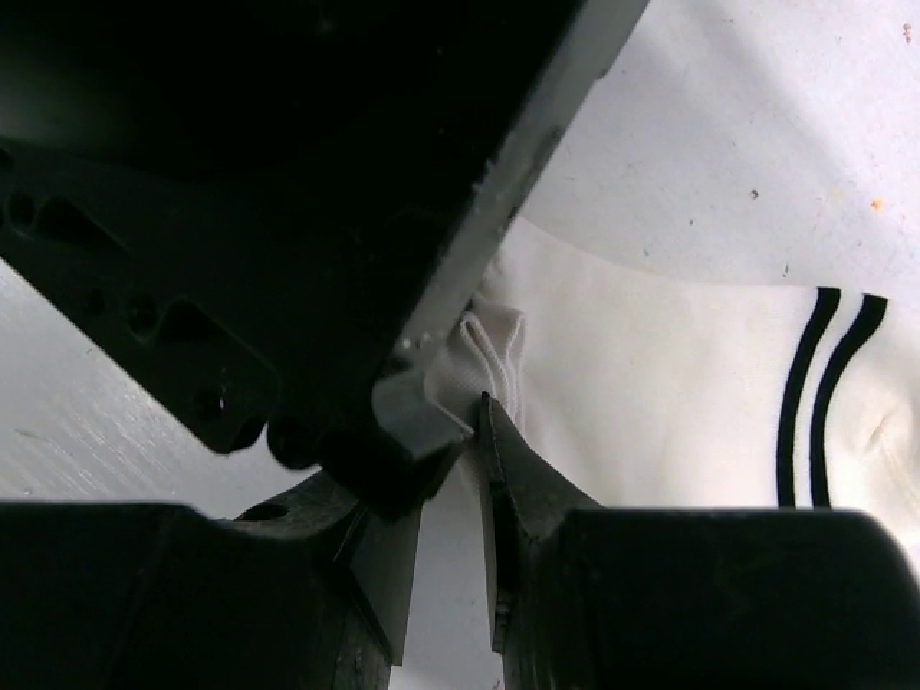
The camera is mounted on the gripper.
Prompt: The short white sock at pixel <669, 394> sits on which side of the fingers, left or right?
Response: right

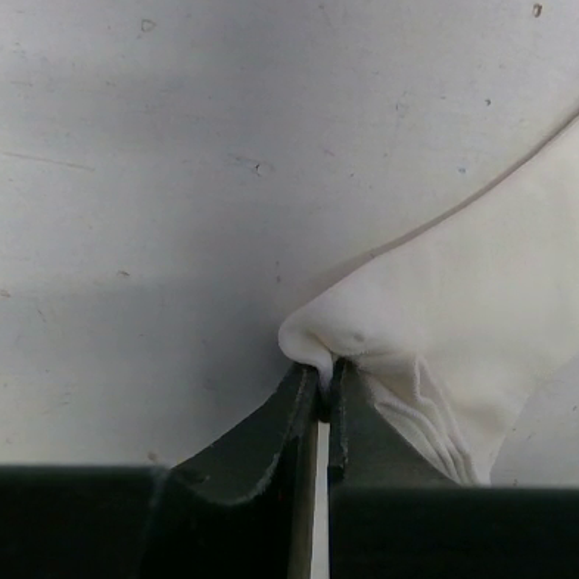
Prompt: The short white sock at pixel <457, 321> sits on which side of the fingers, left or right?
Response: right

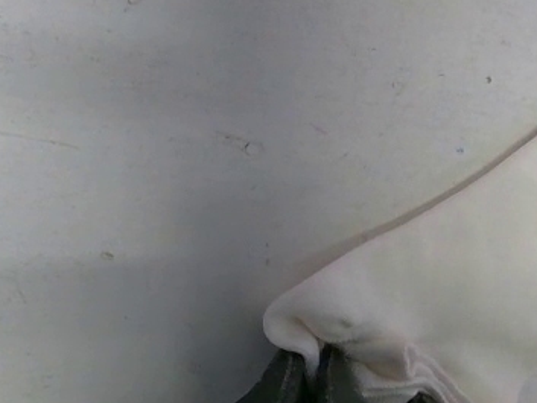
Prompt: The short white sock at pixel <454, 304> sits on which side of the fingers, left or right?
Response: right

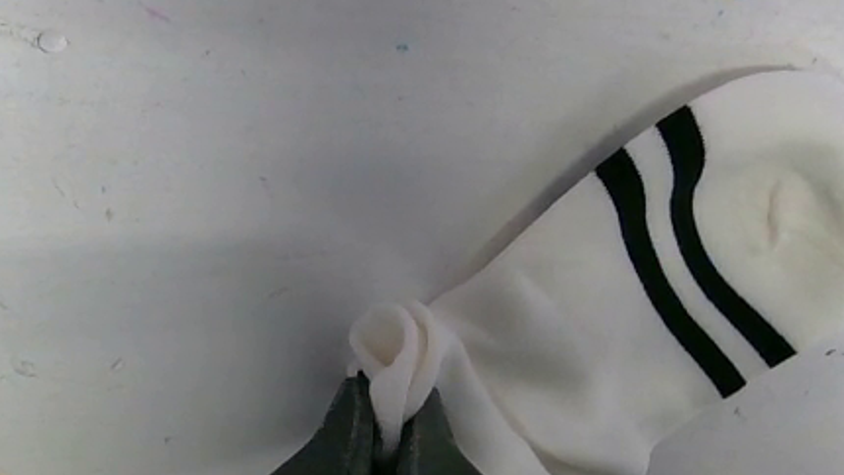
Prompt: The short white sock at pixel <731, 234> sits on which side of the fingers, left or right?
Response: right

